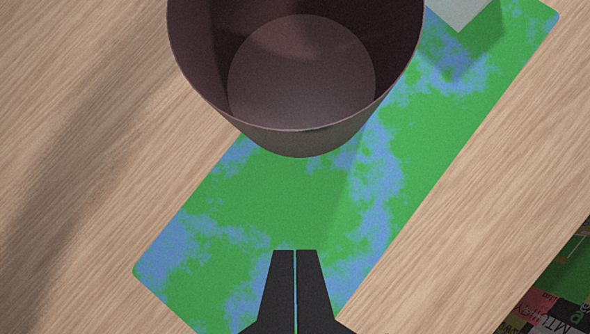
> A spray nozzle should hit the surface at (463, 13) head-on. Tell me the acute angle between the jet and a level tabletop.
0 deg
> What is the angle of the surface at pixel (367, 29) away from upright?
2 deg
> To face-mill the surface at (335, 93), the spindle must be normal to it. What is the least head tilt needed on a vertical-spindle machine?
0 deg
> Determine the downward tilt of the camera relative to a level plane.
83 deg
